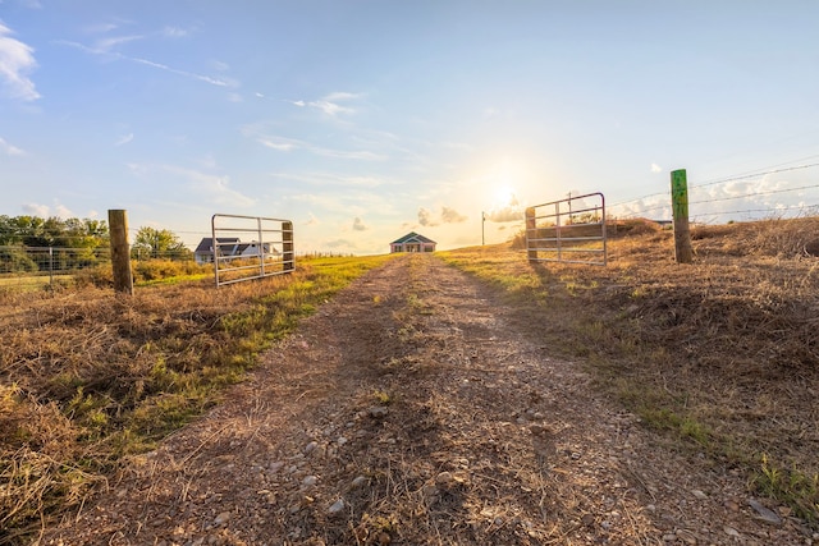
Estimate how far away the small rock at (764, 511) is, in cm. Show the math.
Opposite edges: (747, 501), (781, 523)
True size ≈ 19.6 cm
Size in the image = √((781 - 747)² + (523 - 501)²) = 40 px
Focal length ≈ 360 px
Distance = focal length × true size / size in the image = 360 × 19.6 / 40 = 176.4 cm
